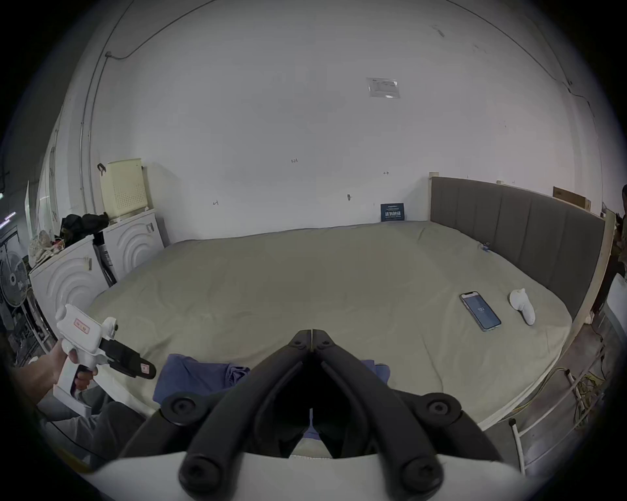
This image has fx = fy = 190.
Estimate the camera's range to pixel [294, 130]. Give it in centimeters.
105.4 cm, roughly.
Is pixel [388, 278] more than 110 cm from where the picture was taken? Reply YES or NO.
NO.
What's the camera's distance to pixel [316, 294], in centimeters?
53.0 cm.
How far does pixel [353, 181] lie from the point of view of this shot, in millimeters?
Its depth is about 1173 mm.
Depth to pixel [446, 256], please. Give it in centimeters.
Looks like 60.6 cm.
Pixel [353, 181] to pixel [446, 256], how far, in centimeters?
Somewhere around 79.0 cm.
